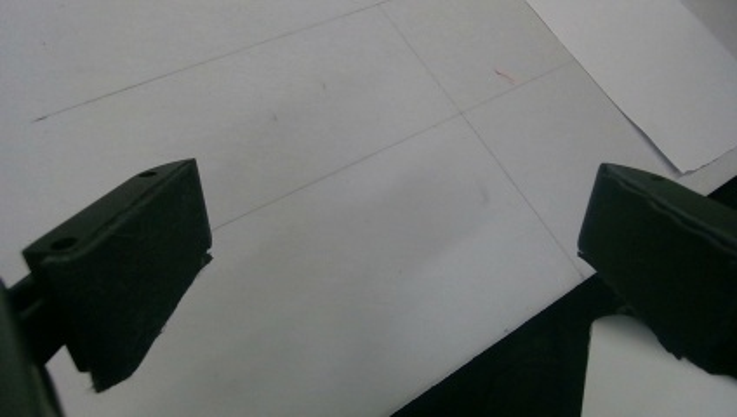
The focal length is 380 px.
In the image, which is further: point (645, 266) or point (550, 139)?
point (550, 139)

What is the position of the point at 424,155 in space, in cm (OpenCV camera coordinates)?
(3.0, -2.8, 20.0)

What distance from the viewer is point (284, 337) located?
0.16 m

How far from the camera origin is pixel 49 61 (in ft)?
0.64

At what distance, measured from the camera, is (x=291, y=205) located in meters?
0.18

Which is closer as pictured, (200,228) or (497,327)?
(200,228)

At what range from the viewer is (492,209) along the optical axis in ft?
0.63

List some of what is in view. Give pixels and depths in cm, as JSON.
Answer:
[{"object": "paper", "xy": [645, 79], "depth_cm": 23.8}]

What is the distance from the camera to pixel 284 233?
0.574 ft

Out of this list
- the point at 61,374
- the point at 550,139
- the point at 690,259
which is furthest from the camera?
the point at 550,139

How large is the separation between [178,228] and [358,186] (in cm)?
11.9

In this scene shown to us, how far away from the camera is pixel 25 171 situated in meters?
0.17

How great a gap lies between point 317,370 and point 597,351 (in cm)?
15.5

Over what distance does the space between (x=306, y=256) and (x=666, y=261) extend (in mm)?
134

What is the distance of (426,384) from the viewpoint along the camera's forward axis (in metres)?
0.16

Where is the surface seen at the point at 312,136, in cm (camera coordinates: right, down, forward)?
(-2.9, -3.8, 19.6)

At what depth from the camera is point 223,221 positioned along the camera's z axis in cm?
17.4

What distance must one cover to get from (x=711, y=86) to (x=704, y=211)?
9.93 inches
